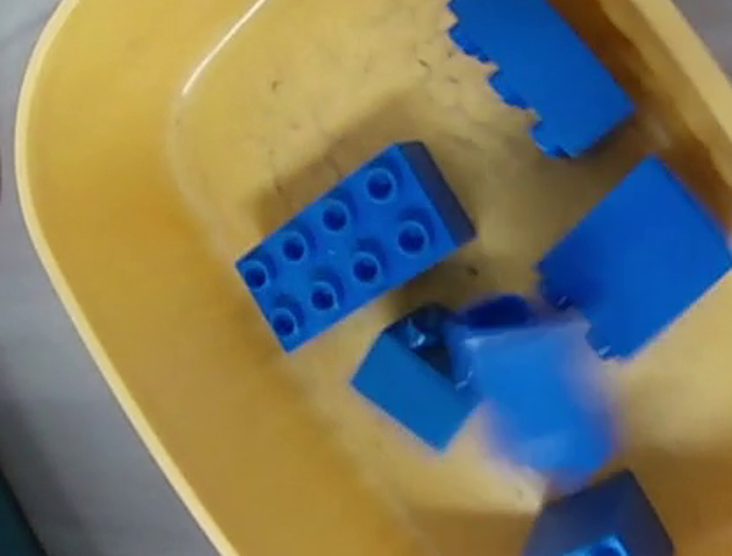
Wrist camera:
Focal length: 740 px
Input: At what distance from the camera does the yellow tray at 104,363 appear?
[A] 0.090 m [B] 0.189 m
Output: B
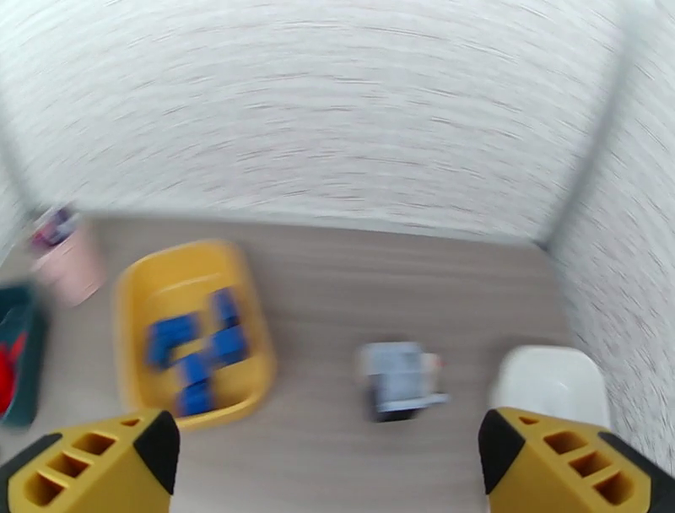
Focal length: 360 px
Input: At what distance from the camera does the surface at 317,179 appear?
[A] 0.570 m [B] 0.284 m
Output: A
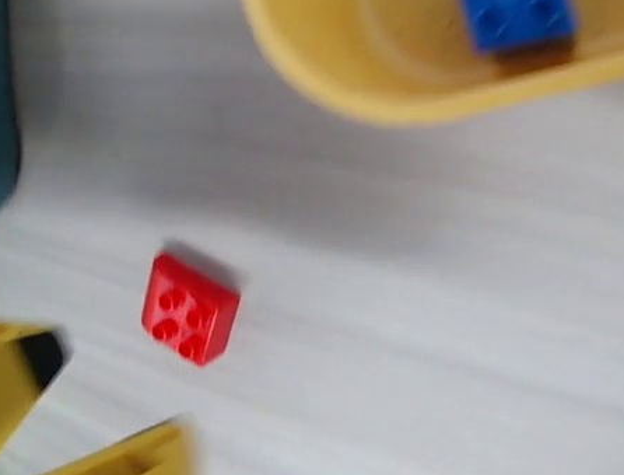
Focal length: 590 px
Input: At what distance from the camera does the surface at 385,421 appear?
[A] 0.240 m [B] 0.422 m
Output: A
